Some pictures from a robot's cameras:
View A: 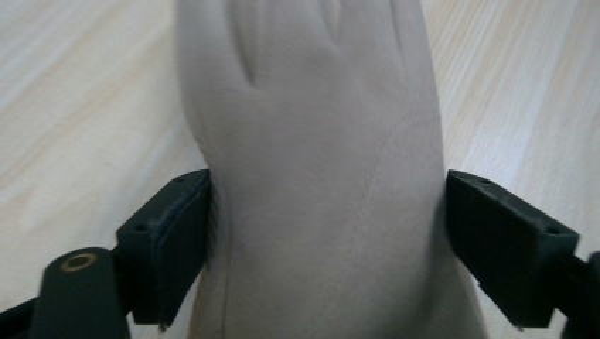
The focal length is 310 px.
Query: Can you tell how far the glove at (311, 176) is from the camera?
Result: 9.4 centimeters from the camera.
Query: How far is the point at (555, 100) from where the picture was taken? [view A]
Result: Roughly 12.7 centimeters.
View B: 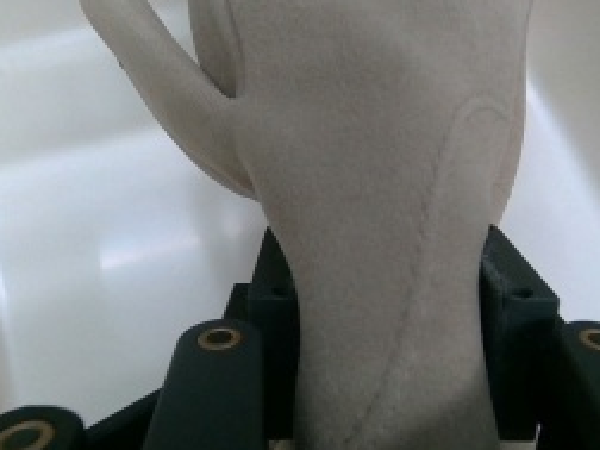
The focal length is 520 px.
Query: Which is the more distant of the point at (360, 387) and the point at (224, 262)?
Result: The point at (224, 262) is further away.
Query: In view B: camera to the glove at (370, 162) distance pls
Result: Looks like 8.7 centimeters.
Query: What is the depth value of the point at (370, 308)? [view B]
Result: I'd say 7.8 centimeters.
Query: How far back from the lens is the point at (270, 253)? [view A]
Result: Looks like 8.7 centimeters.
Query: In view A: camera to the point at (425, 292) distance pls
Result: 8.7 centimeters from the camera.
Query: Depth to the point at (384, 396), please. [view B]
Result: The depth is 7.3 centimeters.
